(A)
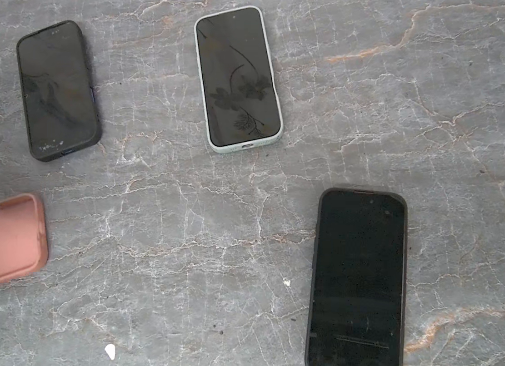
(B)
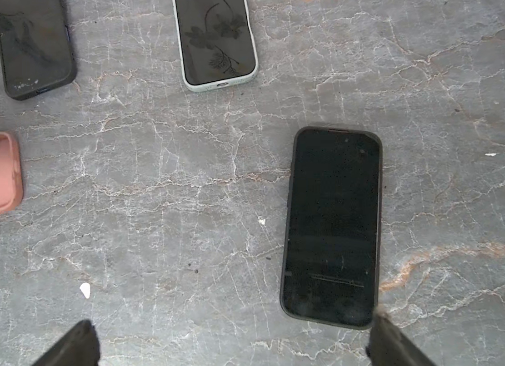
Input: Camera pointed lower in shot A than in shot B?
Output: no
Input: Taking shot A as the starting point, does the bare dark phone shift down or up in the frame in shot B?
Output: up
